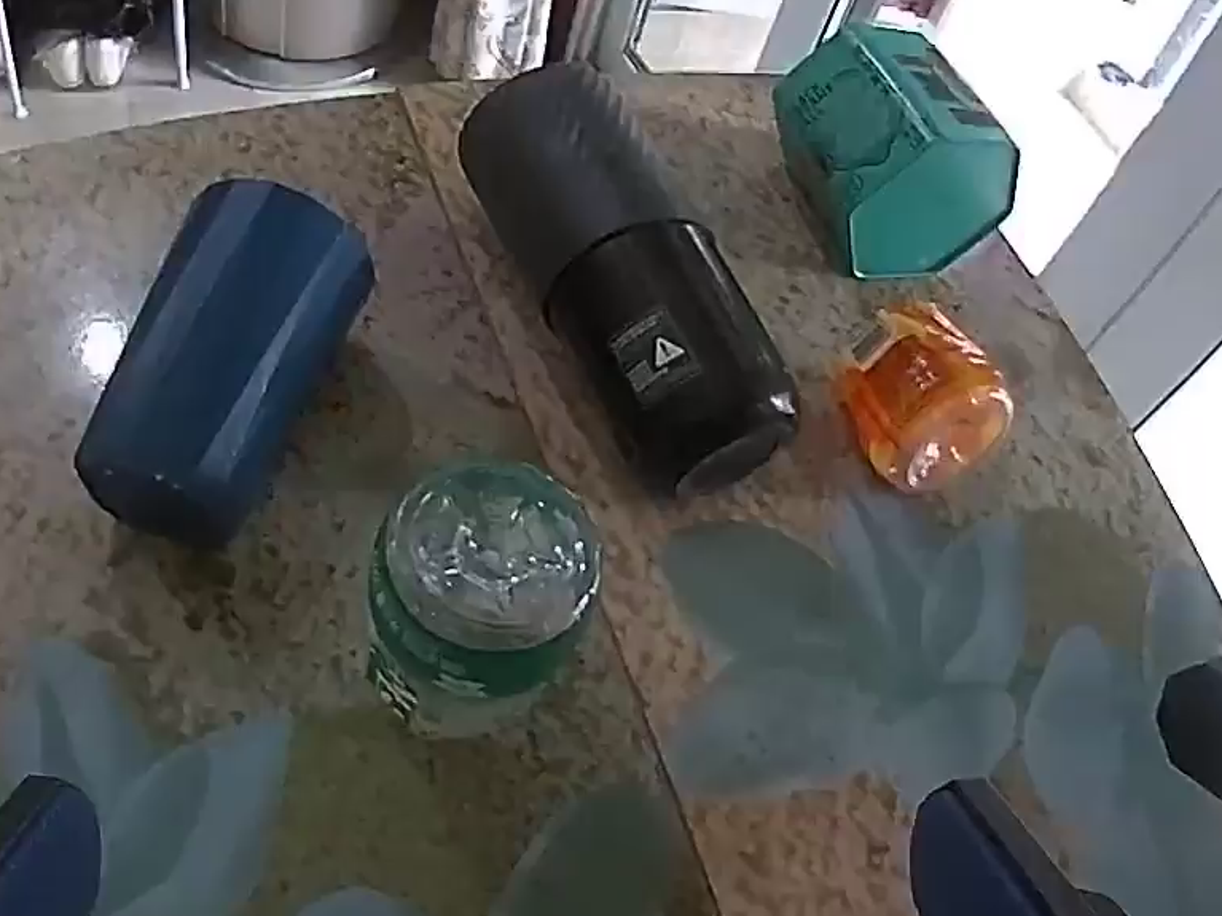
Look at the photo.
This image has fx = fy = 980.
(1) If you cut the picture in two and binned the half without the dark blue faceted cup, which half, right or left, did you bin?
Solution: right
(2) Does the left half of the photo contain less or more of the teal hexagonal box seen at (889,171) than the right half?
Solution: less
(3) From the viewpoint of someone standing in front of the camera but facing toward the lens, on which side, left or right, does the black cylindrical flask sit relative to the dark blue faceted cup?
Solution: left
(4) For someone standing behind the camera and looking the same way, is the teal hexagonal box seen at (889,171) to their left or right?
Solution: right
